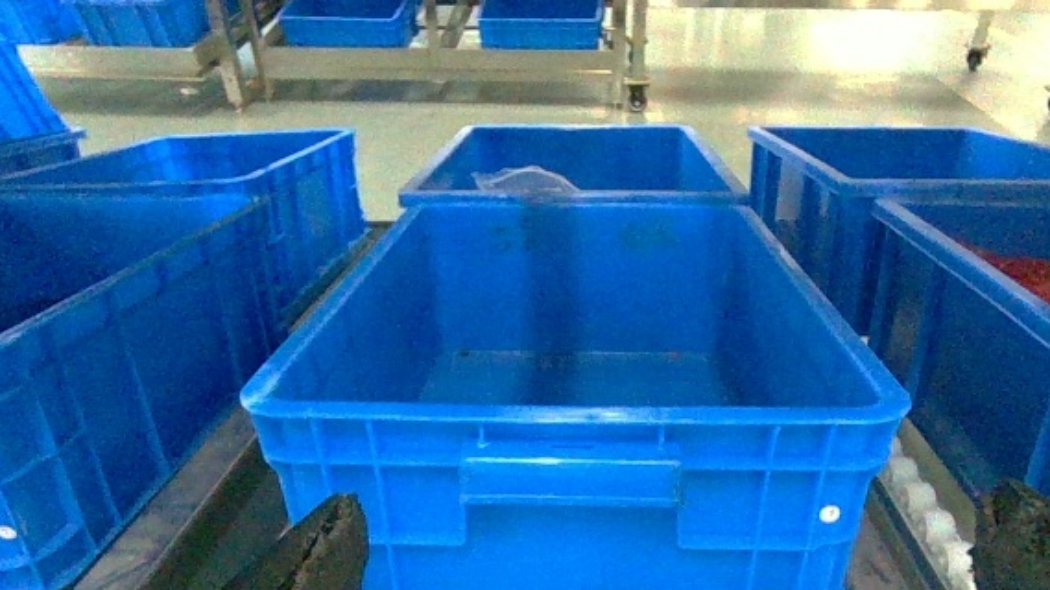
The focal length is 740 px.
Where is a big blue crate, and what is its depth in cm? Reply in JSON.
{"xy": [609, 430], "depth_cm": 34.2}
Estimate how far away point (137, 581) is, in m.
0.454
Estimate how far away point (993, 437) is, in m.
0.540
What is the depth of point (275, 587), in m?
0.080
